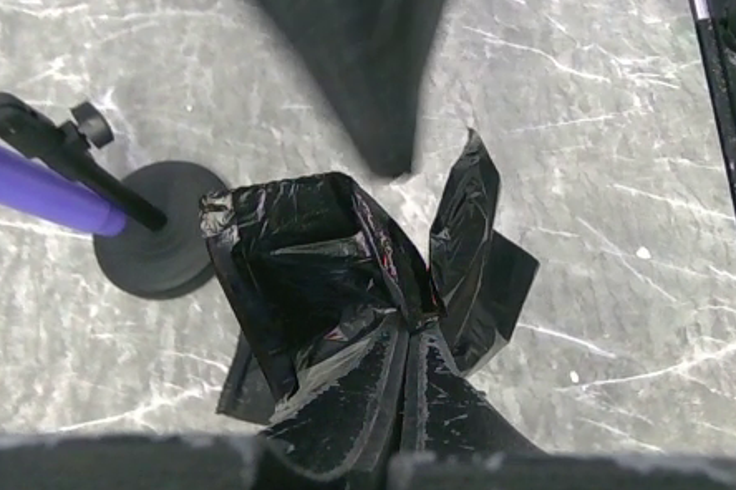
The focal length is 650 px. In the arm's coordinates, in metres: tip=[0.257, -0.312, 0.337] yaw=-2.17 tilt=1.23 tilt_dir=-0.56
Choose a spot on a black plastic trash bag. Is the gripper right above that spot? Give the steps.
Black plastic trash bag: at (322, 277)
Spot straight below the gripper: (485, 439)
Gap right in the image ≈ -0.017 m
Gap up in the image ≈ 0.008 m
Image right, in the arm's axes = (cos(yaw), sin(yaw)) = (cos(-2.17), sin(-2.17)) = (-0.564, -0.826)
Image up, in the arm's axes = (-sin(yaw), cos(yaw)) = (0.826, -0.564)
Move = gap right · image right + gap up · image up = -0.017 · (-0.564, -0.826) + 0.008 · (0.826, -0.564) = (0.016, 0.010) m
Goal = tip + move = (0.257, -0.312) + (0.016, 0.010) = (0.273, -0.302) m
Length of the move = √(0.016² + 0.010²) = 0.019 m
Lined up (within 0.02 m)? 0.019 < 0.02, so yes
